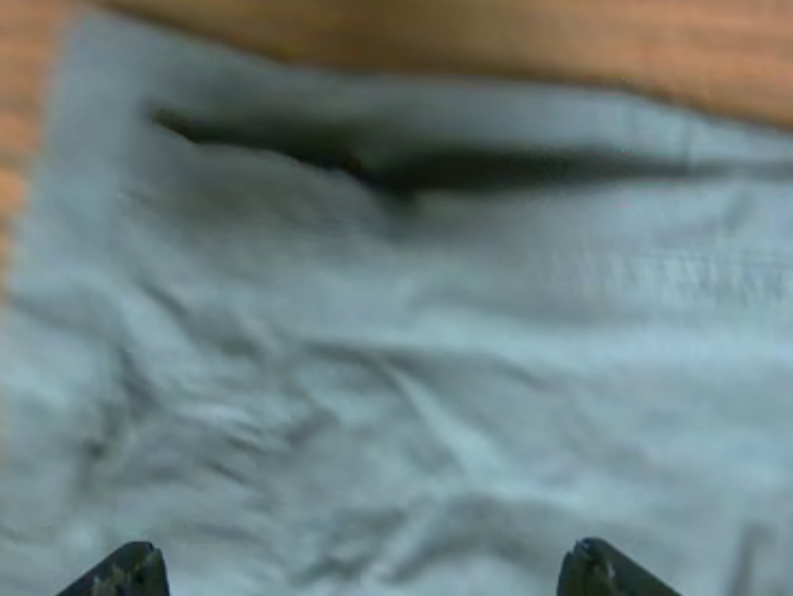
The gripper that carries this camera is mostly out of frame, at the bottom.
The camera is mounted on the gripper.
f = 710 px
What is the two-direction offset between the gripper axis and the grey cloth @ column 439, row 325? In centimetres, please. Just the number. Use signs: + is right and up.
2.3, -2.1
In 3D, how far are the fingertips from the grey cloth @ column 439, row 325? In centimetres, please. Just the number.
12.5
